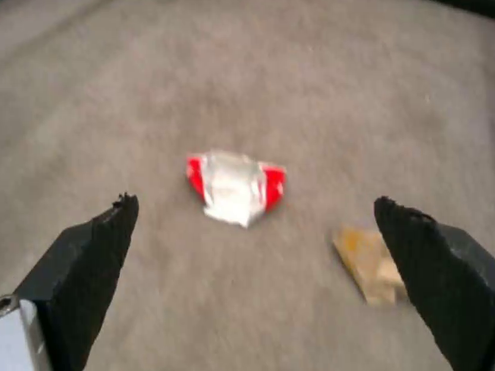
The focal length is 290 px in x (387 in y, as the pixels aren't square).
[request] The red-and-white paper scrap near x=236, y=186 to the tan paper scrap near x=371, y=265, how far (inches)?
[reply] 7.8 inches
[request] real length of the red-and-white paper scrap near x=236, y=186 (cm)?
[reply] 14.3 centimeters
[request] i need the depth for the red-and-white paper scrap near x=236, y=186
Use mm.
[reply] 427 millimeters
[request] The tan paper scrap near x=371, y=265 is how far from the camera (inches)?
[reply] 14.8 inches
